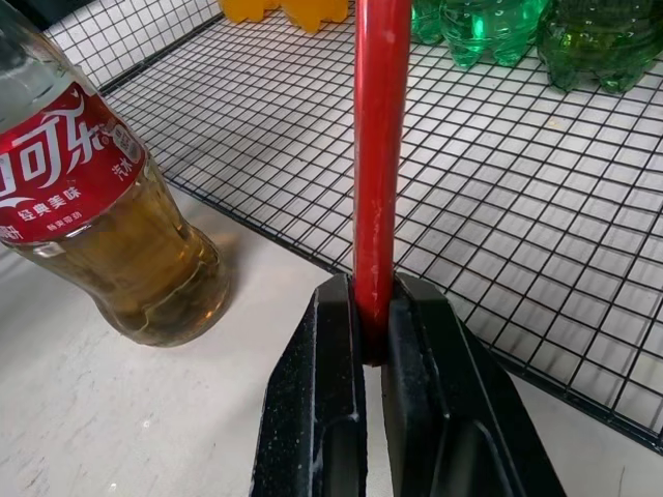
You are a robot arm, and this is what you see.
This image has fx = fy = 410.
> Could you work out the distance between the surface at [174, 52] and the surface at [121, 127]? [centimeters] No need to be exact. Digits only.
31
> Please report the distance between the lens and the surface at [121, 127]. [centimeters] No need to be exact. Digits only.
14
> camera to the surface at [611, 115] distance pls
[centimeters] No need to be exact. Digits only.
21
